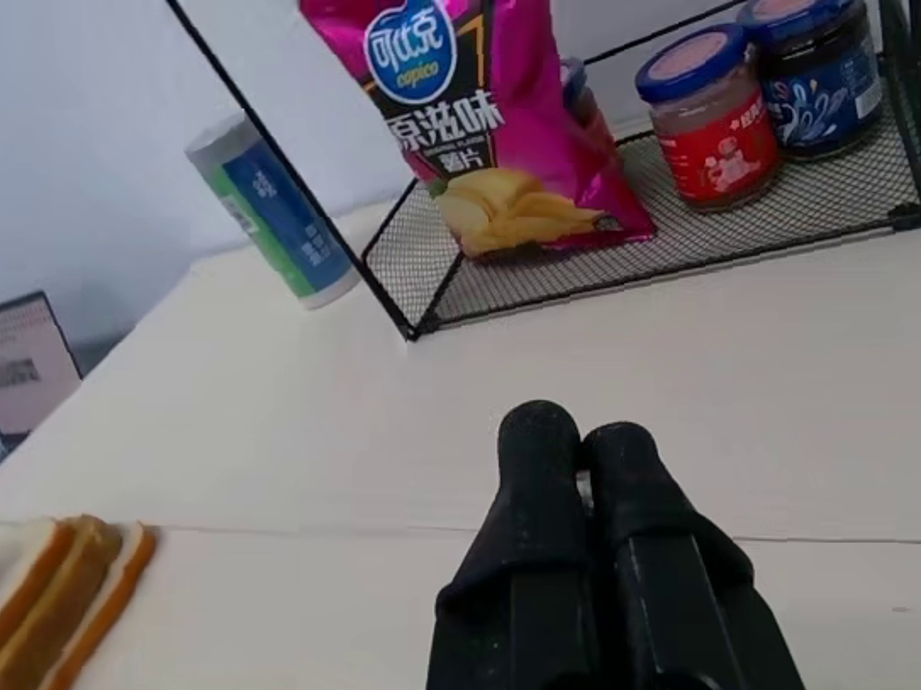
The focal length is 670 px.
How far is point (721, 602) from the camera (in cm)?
6.8
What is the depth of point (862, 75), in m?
0.339
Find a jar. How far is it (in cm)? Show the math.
Position in the image: (697, 85)
Edge pixels: (682, 39), (747, 200)
Size in pixels = √((747 − 682)² + (200 − 39)²) = 174 px
Real size ≈ 9.4 cm
Distance = focal length × real size ÷ size in pixels = 670 × 9.4 ÷ 174 = 36.2 cm
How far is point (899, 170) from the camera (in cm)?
32.9
